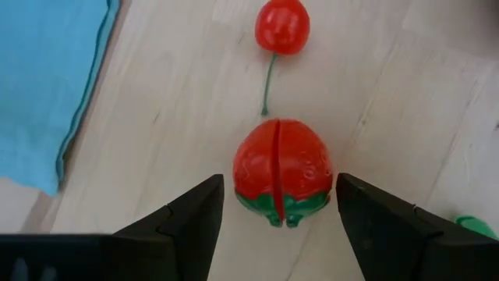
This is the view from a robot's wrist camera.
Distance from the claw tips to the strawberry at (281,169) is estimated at 1.8 cm.
